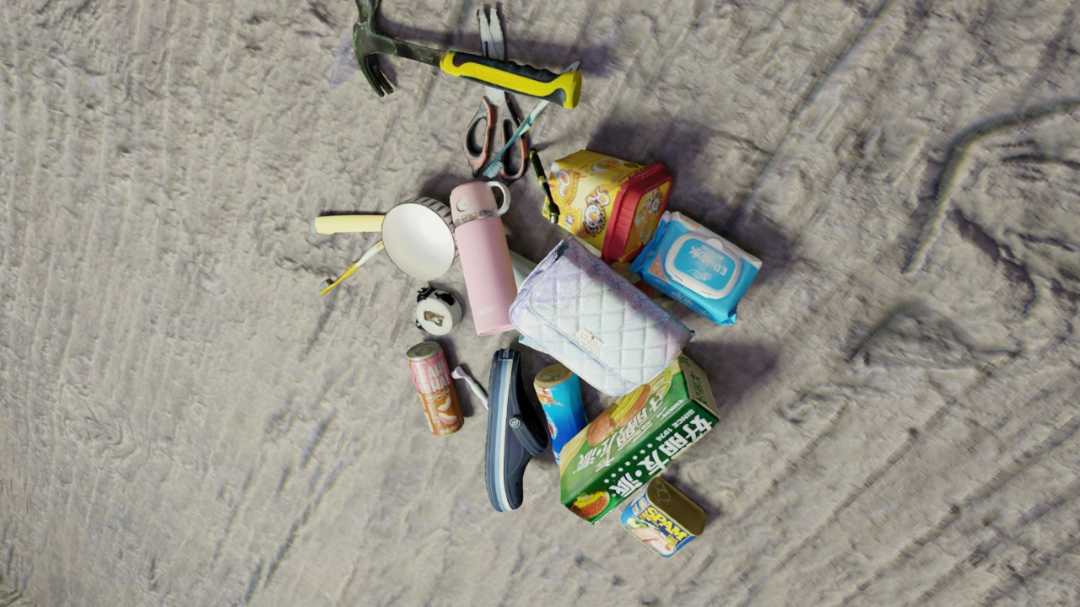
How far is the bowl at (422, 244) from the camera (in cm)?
108.5
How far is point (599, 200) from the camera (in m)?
0.881
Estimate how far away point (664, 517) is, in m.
1.129
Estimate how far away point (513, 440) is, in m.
1.111
